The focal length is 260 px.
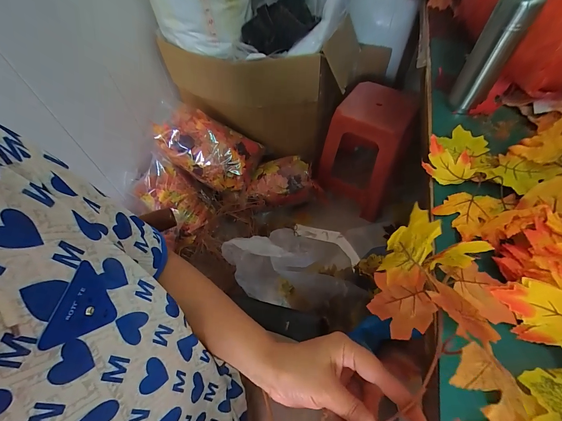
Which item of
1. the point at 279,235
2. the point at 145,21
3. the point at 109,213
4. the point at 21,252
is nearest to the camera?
the point at 21,252

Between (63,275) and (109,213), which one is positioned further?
(109,213)

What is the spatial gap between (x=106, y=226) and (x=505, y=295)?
436 millimetres

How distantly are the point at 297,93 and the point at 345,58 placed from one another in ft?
0.689

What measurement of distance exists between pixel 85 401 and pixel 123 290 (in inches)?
3.01

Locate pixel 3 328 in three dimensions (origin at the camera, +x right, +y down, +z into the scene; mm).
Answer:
(-160, 68, 150)

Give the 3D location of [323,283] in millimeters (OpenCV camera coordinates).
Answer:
(125, 213, 758)

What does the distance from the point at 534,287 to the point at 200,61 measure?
1.091 m

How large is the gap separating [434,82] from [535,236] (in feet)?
1.407

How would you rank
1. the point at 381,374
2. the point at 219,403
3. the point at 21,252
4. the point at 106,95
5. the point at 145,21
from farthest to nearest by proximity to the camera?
the point at 106,95
the point at 145,21
the point at 219,403
the point at 381,374
the point at 21,252

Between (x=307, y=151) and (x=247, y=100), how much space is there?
0.391 metres

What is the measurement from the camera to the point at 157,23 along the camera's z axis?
37.00 inches

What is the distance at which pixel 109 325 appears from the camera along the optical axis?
204mm

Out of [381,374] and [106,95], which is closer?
[381,374]

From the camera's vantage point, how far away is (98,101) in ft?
3.498

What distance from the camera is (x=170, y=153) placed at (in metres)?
1.053

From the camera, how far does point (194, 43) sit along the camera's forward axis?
3.087 feet

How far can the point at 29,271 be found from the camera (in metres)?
0.169

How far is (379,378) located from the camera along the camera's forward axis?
229mm

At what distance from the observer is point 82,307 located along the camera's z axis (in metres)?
0.188

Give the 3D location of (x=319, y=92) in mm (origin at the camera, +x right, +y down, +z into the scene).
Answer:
(156, -481, 1050)

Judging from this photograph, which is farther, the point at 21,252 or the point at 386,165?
the point at 386,165

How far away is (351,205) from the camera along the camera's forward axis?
50.34 inches
